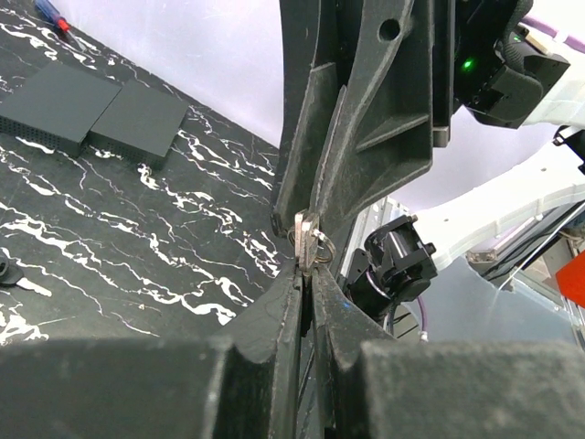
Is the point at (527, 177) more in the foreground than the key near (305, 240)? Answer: no
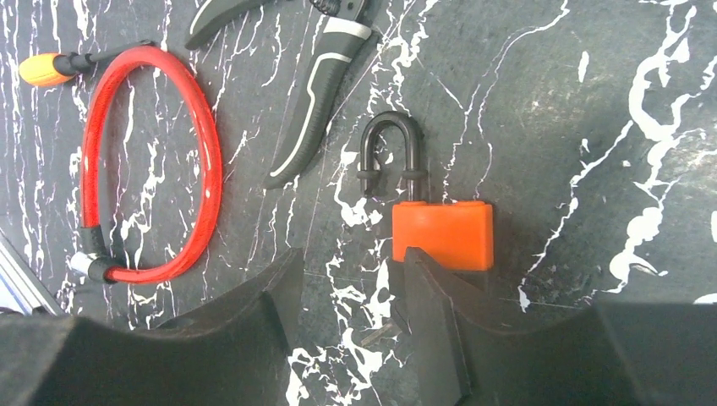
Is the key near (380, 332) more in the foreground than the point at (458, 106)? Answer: no
